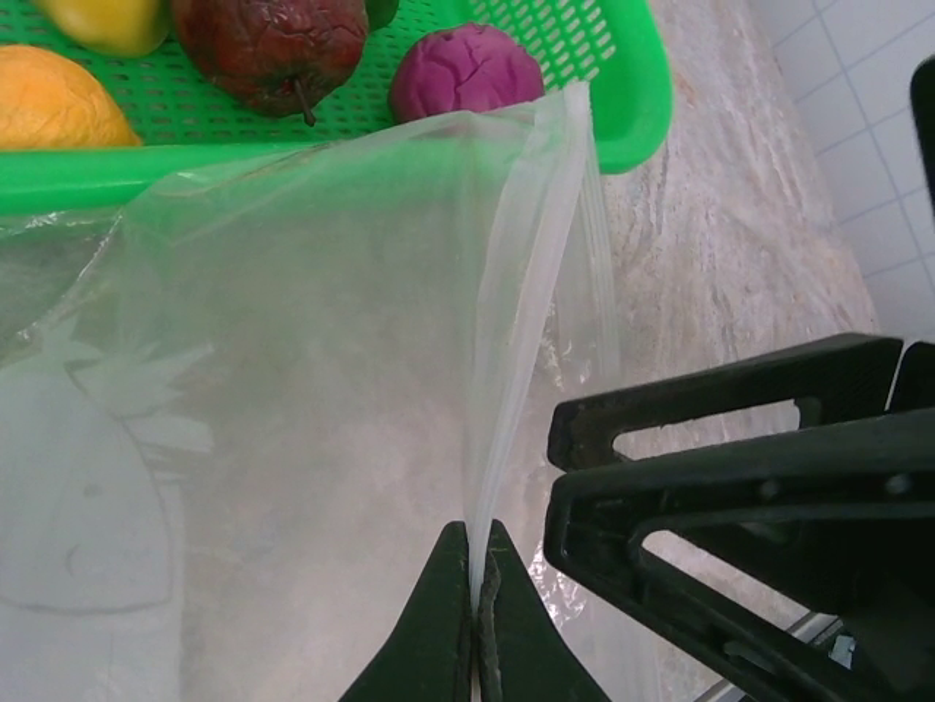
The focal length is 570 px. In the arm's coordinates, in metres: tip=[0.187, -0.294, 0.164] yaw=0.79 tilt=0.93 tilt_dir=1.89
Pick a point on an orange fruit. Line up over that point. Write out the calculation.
Orange fruit: pixel (56, 106)
Where the gripper would land: (265, 545)
Gap right in the image ≈ -0.089 m
Gap up in the image ≈ 0.129 m
Image right, in the arm's axes = (cos(yaw), sin(yaw)) = (cos(0.79), sin(0.79)) = (0.704, 0.710)
Image up, in the arm's axes = (-sin(yaw), cos(yaw)) = (-0.710, 0.704)
Move = gap right × image right + gap up × image up = -0.089 × (0.704, 0.710) + 0.129 × (-0.710, 0.704) = (-0.154, 0.028) m
Target = tip + move = (0.187, -0.294) + (-0.154, 0.028) = (0.033, -0.266) m
Distance to move = √((-0.154)² + 0.028²) = 0.157 m
Already lined up (within 0.02 m)? 0.157 ≥ 0.02, so no
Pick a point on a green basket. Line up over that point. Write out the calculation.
Green basket: pixel (605, 43)
Where the gripper would land: (265, 545)
Gap right in the image ≈ 0.124 m
Gap up in the image ≈ 0.238 m
Image right, in the arm's axes = (cos(yaw), sin(yaw)) = (cos(0.79), sin(0.79)) = (0.704, 0.710)
Image up, in the arm's axes = (-sin(yaw), cos(yaw)) = (-0.710, 0.704)
Move = gap right × image right + gap up × image up = 0.124 × (0.704, 0.710) + 0.238 × (-0.710, 0.704) = (-0.082, 0.256) m
Target = tip + move = (0.187, -0.294) + (-0.082, 0.256) = (0.105, -0.038) m
Distance to move = √((-0.082)² + 0.256²) = 0.269 m
Already lined up (within 0.02 m)? 0.269 ≥ 0.02, so no
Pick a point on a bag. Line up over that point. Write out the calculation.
Bag: pixel (294, 357)
Where the gripper would land: (265, 545)
Gap right in the image ≈ 0.005 m
Gap up in the image ≈ 0.078 m
Image right, in the arm's axes = (cos(yaw), sin(yaw)) = (cos(0.79), sin(0.79)) = (0.704, 0.710)
Image up, in the arm's axes = (-sin(yaw), cos(yaw)) = (-0.710, 0.704)
Move = gap right × image right + gap up × image up = 0.005 × (0.704, 0.710) + 0.078 × (-0.710, 0.704) = (-0.052, 0.058) m
Target = tip + move = (0.187, -0.294) + (-0.052, 0.058) = (0.135, -0.236) m
Distance to move = √((-0.052)² + 0.058²) = 0.078 m
Already lined up (within 0.02 m)? 0.078 ≥ 0.02, so no
